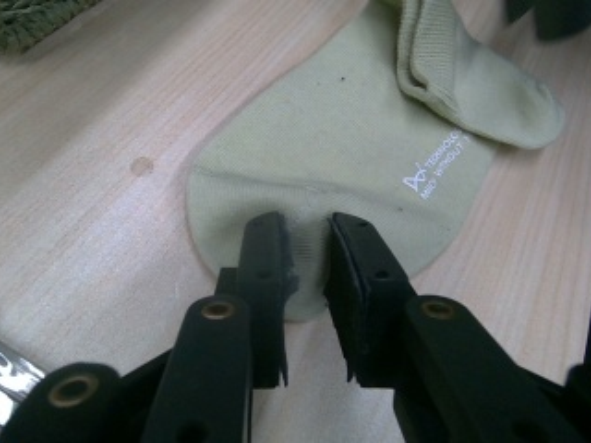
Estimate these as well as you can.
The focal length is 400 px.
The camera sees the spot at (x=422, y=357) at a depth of 6 centimetres.
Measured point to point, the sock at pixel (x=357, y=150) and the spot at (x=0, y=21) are 11 centimetres apart.
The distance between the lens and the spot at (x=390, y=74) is 15 centimetres.
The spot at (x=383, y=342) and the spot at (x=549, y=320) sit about 10 centimetres from each other.
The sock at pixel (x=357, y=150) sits 14 centimetres from the camera.
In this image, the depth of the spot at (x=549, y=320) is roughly 14 centimetres.
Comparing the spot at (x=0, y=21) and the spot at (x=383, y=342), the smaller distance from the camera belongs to the spot at (x=383, y=342).
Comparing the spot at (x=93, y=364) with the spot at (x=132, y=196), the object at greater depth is the spot at (x=132, y=196).
